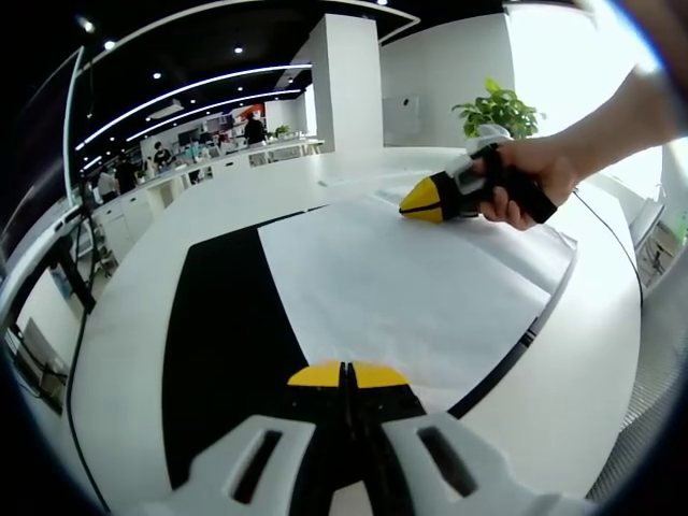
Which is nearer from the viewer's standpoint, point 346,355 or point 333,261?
point 346,355

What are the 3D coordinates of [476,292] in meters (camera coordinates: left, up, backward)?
(-0.102, -0.027, -0.155)

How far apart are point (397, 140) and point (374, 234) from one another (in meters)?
3.572

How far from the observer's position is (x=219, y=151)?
323.8 cm

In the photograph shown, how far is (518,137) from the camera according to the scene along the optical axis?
0.526 m

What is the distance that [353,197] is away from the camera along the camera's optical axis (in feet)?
1.152

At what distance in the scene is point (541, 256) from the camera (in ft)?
0.585

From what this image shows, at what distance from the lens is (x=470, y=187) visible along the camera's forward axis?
8.05 inches

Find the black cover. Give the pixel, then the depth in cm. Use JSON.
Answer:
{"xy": [220, 332], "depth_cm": 14.7}

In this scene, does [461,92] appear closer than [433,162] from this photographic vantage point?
No

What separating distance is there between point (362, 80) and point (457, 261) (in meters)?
3.087

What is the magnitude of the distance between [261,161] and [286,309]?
14.883ft

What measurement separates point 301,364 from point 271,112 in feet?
24.045

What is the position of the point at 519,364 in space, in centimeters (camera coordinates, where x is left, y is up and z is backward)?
(-11.2, -6.9, -10.3)

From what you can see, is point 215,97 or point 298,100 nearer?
point 215,97

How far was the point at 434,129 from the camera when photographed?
2.546m

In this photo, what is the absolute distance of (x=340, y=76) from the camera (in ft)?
6.968

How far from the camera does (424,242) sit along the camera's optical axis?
0.724 ft
